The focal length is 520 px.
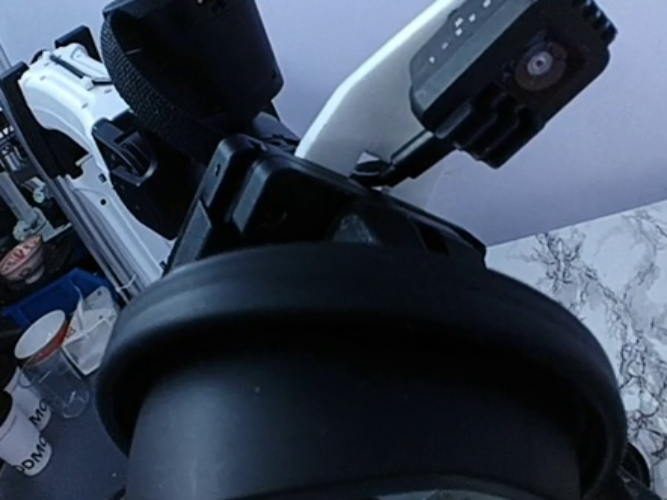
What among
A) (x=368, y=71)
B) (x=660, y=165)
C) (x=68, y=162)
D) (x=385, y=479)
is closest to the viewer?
(x=385, y=479)

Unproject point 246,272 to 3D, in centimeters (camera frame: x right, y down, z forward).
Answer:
(-1.0, 0.3, 6.1)

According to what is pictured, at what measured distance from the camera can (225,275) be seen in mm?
62

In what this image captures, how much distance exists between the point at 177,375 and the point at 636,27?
0.685 metres

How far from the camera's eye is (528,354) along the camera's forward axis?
5.8 cm

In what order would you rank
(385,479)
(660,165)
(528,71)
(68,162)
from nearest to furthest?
1. (385,479)
2. (528,71)
3. (68,162)
4. (660,165)

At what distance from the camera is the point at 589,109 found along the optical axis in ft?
1.989

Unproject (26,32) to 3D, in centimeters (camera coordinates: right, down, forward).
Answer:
(-42.6, -29.3, 58.8)

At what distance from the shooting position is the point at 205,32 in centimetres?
16.5

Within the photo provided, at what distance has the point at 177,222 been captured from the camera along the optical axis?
250 millimetres

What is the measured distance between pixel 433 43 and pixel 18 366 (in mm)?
828

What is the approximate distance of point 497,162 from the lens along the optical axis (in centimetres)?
13.8

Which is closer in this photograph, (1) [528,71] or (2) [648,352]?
(1) [528,71]

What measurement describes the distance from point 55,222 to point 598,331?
3.414 feet

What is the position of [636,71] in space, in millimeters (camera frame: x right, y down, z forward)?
(389, -233, 568)

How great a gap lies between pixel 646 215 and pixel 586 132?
13.9 centimetres

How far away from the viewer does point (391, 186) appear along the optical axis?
0.509 ft

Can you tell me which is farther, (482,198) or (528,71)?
(482,198)

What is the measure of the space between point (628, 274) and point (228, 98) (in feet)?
1.753

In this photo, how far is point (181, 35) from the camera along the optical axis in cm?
16.3

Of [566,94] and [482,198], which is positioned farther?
[482,198]

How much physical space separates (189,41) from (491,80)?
4.09 inches

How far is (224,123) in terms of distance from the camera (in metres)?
0.183
